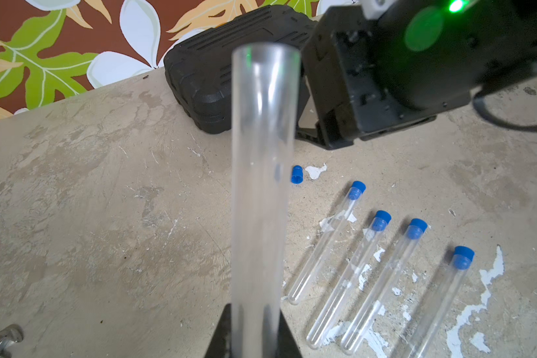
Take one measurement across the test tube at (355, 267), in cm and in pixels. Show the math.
True size ≈ 15.9 cm
Endpoints: (311, 347), (387, 212)
Size in the image = sqrt((387 - 311)^2 + (347 - 212)^2) = 155 px
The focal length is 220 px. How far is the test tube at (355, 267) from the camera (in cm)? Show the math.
Depth = focal length * true size / size in the image = 220 * 15.9 / 155 = 22.6 cm
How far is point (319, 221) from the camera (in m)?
0.268
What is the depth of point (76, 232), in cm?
26.6
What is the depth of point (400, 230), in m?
0.261
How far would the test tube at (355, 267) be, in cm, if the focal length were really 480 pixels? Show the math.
Depth = focal length * true size / size in the image = 480 * 15.9 / 155 = 49.2 cm
